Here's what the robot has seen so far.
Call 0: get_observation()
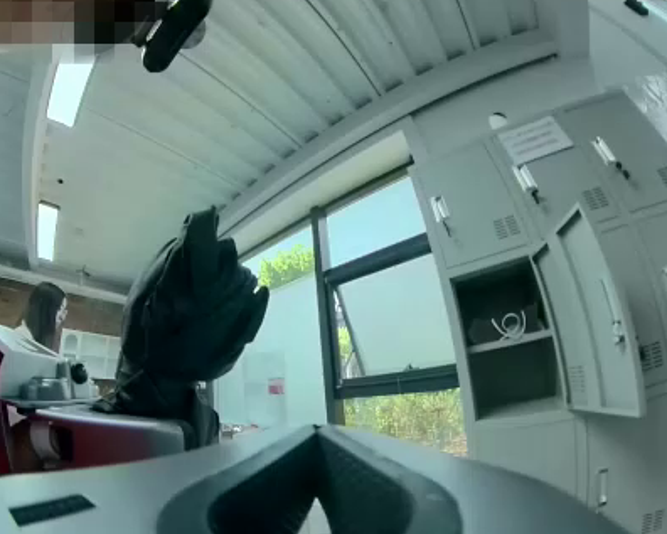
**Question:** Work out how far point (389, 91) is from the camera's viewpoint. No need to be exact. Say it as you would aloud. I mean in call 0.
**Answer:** One hundred sixty-nine centimetres

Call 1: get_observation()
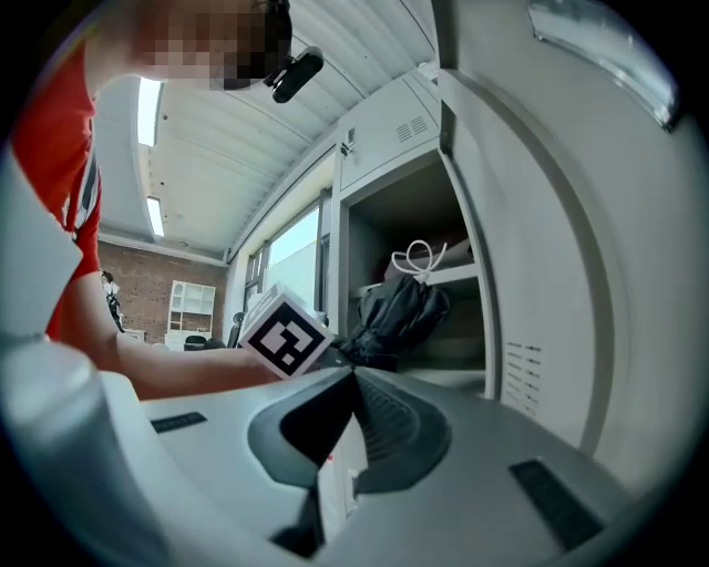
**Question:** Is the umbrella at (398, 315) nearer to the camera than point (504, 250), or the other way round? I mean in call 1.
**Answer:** Point (504, 250)

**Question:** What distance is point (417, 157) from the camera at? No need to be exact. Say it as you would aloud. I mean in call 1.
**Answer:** Twenty-six centimetres

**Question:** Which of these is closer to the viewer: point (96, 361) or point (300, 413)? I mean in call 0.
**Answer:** Point (300, 413)

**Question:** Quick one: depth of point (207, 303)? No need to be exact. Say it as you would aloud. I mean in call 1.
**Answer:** Three hundred fourteen centimetres

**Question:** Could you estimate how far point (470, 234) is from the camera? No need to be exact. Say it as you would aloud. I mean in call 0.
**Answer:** Seventy-five centimetres

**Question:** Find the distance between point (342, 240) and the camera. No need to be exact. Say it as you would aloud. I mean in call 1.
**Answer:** Thirty-six centimetres

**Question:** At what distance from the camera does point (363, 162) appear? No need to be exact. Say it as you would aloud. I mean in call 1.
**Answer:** Thirty-five centimetres

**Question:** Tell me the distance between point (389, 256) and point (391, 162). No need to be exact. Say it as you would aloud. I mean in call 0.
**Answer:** Seventy-seven centimetres

